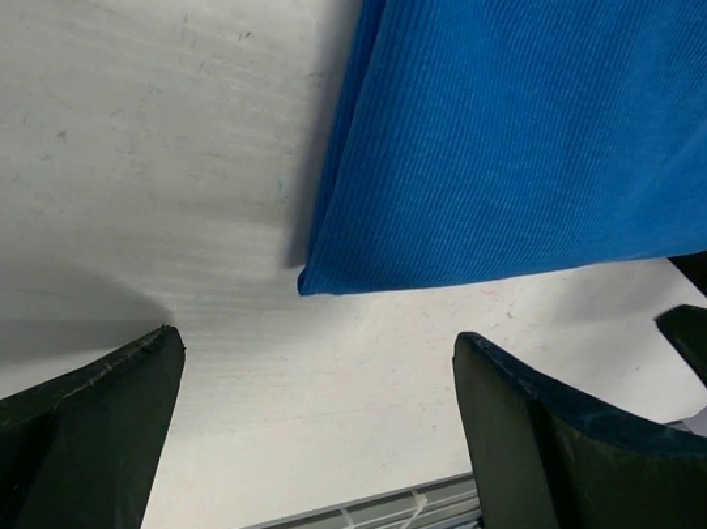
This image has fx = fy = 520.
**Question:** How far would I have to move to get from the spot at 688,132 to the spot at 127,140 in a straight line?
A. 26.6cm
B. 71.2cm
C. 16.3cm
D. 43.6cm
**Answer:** C

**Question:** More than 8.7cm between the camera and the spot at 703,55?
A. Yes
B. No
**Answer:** A

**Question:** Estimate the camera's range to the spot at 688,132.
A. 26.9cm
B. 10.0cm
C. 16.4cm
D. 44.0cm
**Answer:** C

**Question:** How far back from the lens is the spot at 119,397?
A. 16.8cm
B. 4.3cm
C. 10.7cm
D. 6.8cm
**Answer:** C

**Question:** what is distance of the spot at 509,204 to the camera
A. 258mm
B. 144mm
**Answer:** B

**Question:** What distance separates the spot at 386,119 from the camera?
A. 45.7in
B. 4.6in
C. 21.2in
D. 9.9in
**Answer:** B

